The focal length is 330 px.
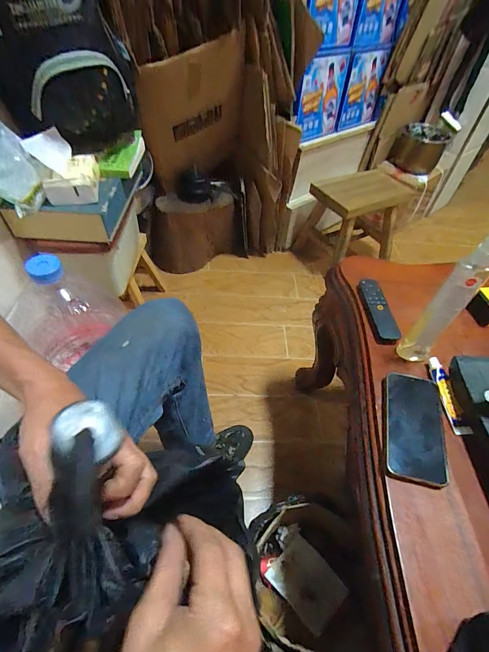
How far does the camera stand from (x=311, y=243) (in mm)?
1465

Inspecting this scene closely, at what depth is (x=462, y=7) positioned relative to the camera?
1.306 metres

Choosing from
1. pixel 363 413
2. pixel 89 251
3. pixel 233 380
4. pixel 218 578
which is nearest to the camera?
pixel 218 578

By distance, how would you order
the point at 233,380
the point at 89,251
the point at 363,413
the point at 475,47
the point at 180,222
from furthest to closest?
the point at 475,47
the point at 180,222
the point at 233,380
the point at 89,251
the point at 363,413

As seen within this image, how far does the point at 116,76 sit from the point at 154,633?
3.059ft

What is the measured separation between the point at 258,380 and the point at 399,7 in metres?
1.318

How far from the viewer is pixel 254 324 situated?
1192 mm

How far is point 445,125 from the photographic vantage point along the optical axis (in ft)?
5.109

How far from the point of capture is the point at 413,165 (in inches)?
60.99

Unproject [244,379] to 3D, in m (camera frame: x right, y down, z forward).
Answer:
(0.002, 0.175, 1.006)

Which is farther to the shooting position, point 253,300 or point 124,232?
point 253,300

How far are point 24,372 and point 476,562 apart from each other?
1.656 ft

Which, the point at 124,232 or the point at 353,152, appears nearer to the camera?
the point at 124,232

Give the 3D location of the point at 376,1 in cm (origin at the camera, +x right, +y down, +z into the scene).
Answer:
(42.0, -100.2, 117.1)

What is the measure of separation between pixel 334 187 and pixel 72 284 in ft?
3.204

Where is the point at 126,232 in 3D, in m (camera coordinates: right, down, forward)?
(-0.297, -0.226, 0.875)

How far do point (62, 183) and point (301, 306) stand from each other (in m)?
0.834

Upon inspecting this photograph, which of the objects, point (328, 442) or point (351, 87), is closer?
point (328, 442)

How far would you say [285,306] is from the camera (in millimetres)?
1267

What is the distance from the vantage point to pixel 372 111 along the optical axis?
1.431 m

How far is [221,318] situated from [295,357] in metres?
0.311

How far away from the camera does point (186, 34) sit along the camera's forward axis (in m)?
0.982

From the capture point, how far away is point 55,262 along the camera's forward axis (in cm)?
63.8
